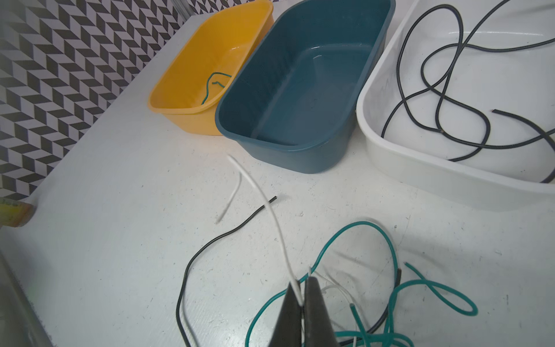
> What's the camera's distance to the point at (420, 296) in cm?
15.1
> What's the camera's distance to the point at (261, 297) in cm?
19.2
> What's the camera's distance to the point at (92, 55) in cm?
50.6
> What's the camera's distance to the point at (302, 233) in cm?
20.9
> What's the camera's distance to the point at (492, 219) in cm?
15.8
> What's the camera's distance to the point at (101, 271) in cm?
28.2
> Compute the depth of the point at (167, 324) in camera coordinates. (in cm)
21.4
